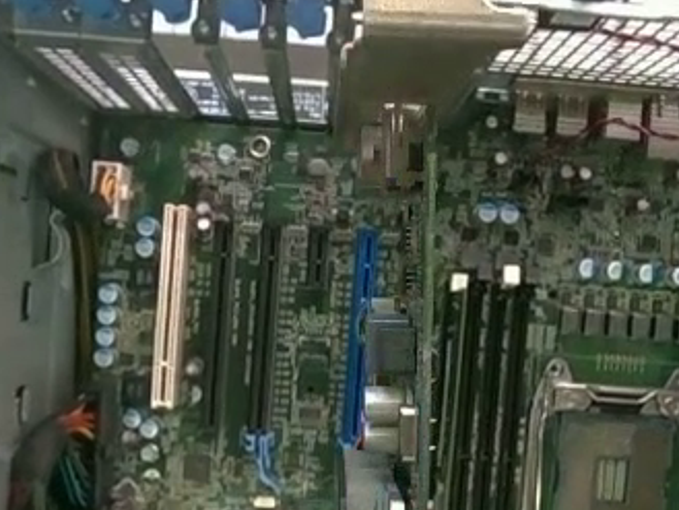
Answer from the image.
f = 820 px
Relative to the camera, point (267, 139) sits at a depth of 35.7 centimeters.
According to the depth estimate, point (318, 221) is 35.7 centimeters from the camera.
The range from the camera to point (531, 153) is 35.8 centimeters.
